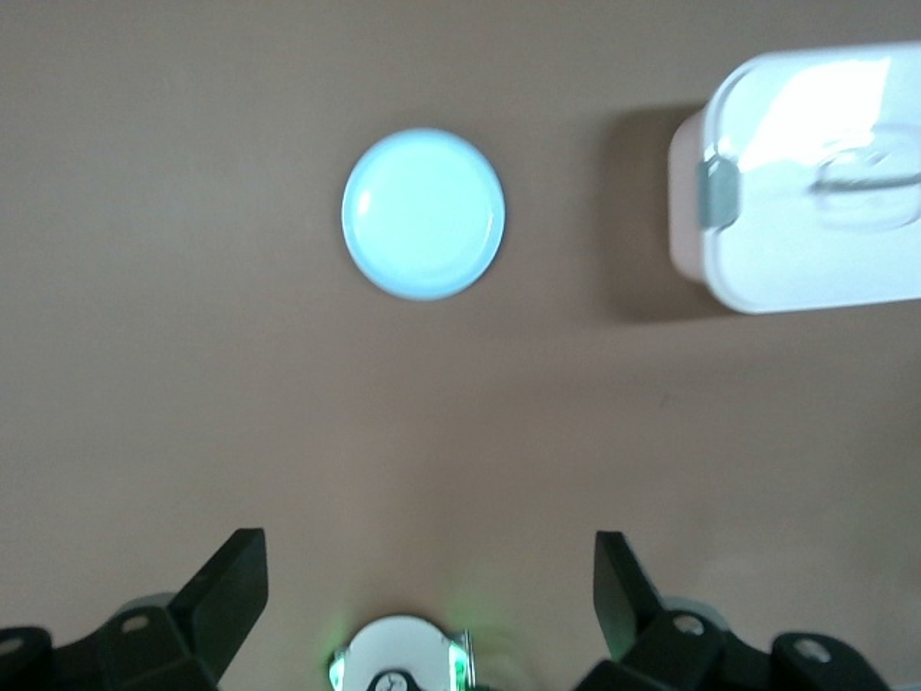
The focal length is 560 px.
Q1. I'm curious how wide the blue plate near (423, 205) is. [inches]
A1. Approx. 7.3 inches

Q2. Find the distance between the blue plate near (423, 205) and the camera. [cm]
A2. Approx. 65.1 centimetres

